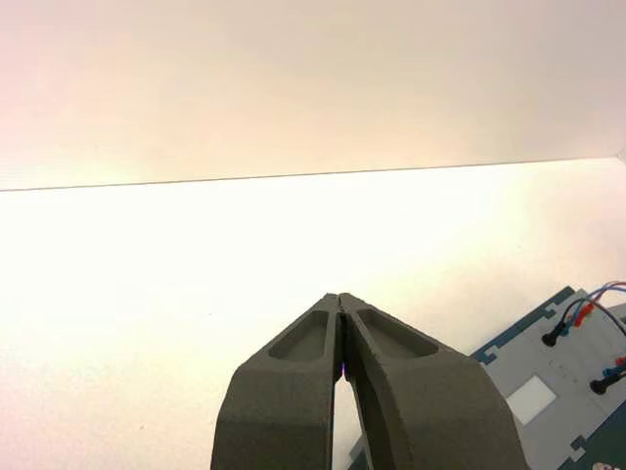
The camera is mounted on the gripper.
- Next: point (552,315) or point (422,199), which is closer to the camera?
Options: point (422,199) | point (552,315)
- point (552,315)
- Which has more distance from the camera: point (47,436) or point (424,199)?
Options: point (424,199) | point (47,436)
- point (424,199)
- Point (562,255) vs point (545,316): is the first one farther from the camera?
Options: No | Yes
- Yes
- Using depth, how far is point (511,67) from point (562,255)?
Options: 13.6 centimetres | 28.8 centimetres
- 28.8 centimetres
